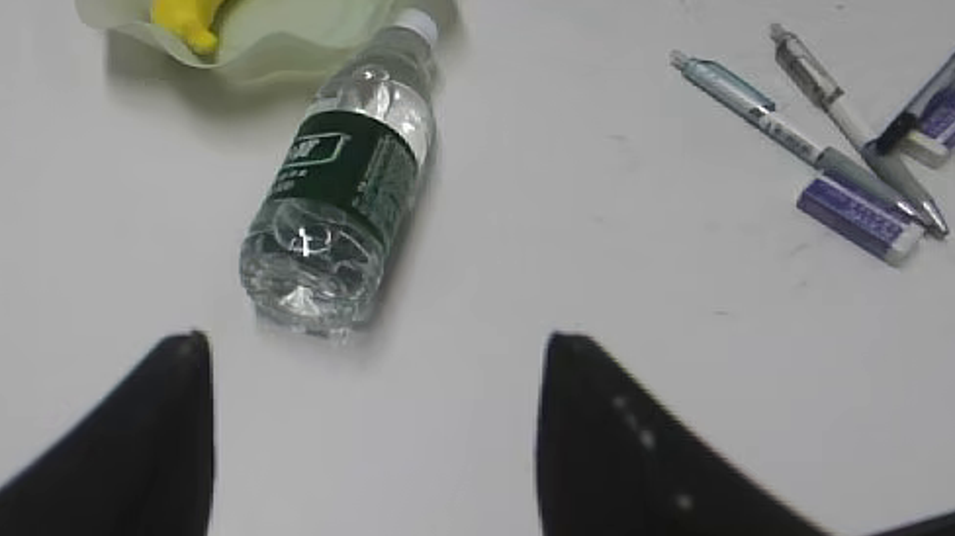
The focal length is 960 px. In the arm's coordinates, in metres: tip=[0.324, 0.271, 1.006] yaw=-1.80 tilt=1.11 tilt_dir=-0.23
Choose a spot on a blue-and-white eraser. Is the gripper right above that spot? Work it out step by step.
Blue-and-white eraser: pixel (871, 223)
Spot straight below the gripper: below the picture
Error right in the picture ≈ 0.226 m
Error up in the picture ≈ 0.213 m
Picture right, in the arm's axes = (cos(yaw), sin(yaw)) = (cos(-1.80), sin(-1.80)) = (-0.227, -0.974)
Picture up, in the arm's axes = (-sin(yaw), cos(yaw)) = (0.974, -0.227)
Move = error right × picture right + error up × picture up = 0.226 × (-0.227, -0.974) + 0.213 × (0.974, -0.227) = (0.156, -0.268) m
Goal = tip + move = (0.324, 0.271) + (0.156, -0.268) = (0.480, 0.003) m
Distance to move = √(0.156² + (-0.268)²) = 0.310 m
Lined up (within 0.02 m)? 0.310 ≥ 0.02, so no
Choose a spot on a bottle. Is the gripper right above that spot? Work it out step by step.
Bottle: pixel (341, 198)
Spot straight below the gripper: below the picture
Error right in the picture ≈ -0.009 m
Error up in the picture ≈ 0.193 m
Picture right, in the arm's axes = (cos(yaw), sin(yaw)) = (cos(-1.80), sin(-1.80)) = (-0.227, -0.974)
Picture up, in the arm's axes = (-sin(yaw), cos(yaw)) = (0.974, -0.227)
Move = error right × picture right + error up × picture up = -0.009 × (-0.227, -0.974) + 0.193 × (0.974, -0.227) = (0.190, -0.035) m
Goal = tip + move = (0.324, 0.271) + (0.190, -0.035) = (0.514, 0.236) m
Distance to move = √(0.190² + (-0.035)²) = 0.193 m
Lined up (within 0.02 m)? 0.193 ≥ 0.02, so no
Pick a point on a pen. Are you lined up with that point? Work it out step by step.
Pen: pixel (818, 87)
Spot straight below the gripper: below the picture
Error right in the picture ≈ 0.233 m
Error up in the picture ≈ 0.304 m
Picture right, in the arm's axes = (cos(yaw), sin(yaw)) = (cos(-1.80), sin(-1.80)) = (-0.227, -0.974)
Picture up, in the arm's axes = (-sin(yaw), cos(yaw)) = (0.974, -0.227)
Move = error right × picture right + error up × picture up = 0.233 × (-0.227, -0.974) + 0.304 × (0.974, -0.227) = (0.243, -0.296) m
Goal = tip + move = (0.324, 0.271) + (0.243, -0.296) = (0.567, -0.025) m
Distance to move = √(0.243² + (-0.296)²) = 0.383 m
Lined up (within 0.02 m)? 0.383 ≥ 0.02, so no
